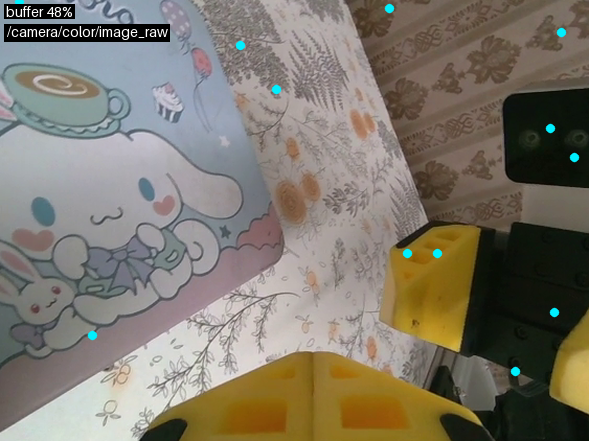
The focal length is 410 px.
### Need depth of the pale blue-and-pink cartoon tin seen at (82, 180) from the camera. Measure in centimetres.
12.2cm

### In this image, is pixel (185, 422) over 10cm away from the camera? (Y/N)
N

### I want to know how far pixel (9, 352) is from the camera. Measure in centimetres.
9.6cm

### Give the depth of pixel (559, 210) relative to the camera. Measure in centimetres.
17.5cm

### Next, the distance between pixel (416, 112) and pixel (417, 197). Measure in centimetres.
14.0cm

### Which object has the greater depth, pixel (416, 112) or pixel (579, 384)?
pixel (416, 112)

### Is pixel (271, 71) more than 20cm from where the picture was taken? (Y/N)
Y

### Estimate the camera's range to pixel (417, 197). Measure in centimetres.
62.6cm

